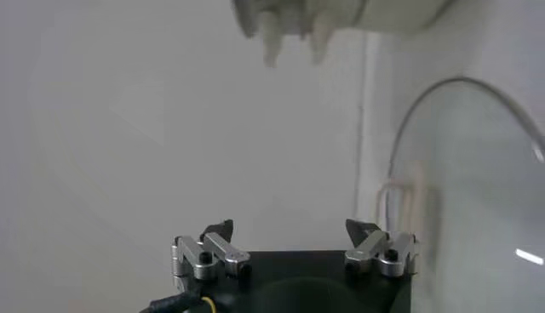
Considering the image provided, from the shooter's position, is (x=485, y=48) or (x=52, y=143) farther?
(x=52, y=143)

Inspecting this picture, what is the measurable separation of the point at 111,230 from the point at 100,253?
6.8 cm

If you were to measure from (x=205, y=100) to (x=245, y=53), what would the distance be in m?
0.142

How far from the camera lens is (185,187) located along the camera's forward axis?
0.675 m

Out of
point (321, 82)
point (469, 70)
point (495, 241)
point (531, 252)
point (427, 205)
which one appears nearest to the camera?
point (531, 252)

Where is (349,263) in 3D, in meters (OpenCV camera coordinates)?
(0.042, 0.059, 0.157)

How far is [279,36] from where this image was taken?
311 mm

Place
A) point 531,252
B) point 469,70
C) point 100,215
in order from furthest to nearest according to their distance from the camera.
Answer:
point 100,215 → point 469,70 → point 531,252

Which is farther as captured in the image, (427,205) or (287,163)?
(287,163)

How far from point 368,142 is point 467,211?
1.098 feet

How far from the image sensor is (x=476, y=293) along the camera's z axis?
23.3 centimetres

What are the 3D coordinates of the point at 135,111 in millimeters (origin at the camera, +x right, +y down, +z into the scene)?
(-329, -112, 657)

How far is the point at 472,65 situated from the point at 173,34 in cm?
59.9

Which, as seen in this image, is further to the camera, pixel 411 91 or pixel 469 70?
pixel 411 91

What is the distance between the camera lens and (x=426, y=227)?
294mm

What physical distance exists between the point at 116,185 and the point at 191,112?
260mm

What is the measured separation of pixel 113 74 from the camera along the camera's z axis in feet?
2.127

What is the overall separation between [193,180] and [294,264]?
54.9 centimetres

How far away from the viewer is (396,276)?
0.501ft

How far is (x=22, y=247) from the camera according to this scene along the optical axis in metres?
0.696

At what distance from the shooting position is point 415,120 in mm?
347

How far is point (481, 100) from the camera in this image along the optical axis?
23.4 cm

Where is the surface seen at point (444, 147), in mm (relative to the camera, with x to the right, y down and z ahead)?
(173, -12, 285)
